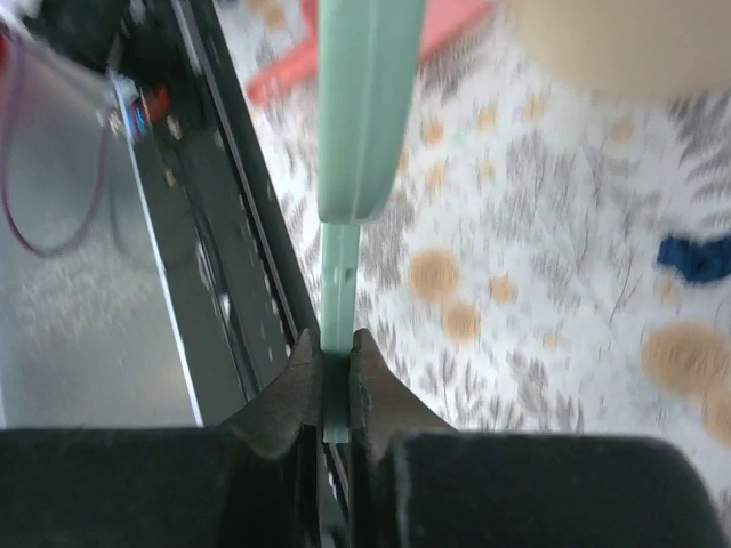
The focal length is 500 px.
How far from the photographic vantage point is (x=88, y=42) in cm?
44.1

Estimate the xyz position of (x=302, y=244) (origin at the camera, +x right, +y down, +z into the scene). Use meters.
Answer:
(-0.058, -0.026, 0.445)

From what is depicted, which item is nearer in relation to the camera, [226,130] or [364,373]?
[364,373]

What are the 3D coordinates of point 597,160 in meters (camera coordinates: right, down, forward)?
(0.158, -0.078, 0.345)

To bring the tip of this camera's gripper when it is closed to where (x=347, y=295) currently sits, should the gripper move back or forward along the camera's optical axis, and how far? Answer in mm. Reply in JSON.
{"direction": "back", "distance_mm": 32}

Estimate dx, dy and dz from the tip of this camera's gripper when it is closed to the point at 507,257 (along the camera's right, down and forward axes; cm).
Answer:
(11.1, -3.2, 21.6)

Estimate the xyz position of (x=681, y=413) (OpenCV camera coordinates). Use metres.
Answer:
(0.191, 0.085, 0.307)

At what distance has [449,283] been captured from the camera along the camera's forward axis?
0.381 m

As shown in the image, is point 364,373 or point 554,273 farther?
point 554,273

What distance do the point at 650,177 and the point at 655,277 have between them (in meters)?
0.066

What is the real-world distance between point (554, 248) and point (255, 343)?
26.9 cm

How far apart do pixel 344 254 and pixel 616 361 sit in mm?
278

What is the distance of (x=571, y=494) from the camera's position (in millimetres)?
32

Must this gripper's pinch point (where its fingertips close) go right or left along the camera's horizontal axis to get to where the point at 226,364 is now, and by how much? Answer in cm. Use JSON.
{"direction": "left", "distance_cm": 12.4}

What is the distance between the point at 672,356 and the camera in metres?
0.313

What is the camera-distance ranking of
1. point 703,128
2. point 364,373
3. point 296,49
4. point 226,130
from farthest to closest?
point 226,130 → point 296,49 → point 703,128 → point 364,373

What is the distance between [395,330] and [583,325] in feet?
0.445

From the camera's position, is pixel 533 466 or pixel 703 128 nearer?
pixel 533 466

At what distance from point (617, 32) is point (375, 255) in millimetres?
234

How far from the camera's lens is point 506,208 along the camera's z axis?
0.369m

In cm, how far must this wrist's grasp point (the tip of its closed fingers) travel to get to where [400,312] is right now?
25.0

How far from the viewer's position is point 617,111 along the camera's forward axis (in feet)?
1.128

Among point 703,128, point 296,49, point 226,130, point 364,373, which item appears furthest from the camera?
point 226,130

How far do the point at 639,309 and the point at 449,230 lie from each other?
13.9 cm

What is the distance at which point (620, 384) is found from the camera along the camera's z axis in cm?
32.3

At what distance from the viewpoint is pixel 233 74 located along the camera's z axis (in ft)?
1.681

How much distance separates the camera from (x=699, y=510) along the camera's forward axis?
0.032 metres
